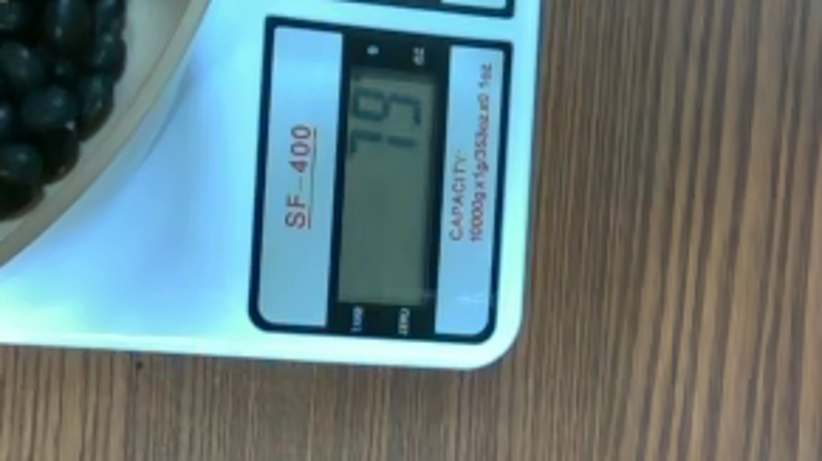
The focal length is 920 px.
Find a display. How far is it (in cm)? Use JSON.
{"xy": [382, 278], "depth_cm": 20.3}
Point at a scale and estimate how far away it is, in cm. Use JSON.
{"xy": [306, 236], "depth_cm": 20.0}
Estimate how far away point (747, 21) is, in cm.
22.1
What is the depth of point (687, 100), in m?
0.221
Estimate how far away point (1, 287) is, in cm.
19.4
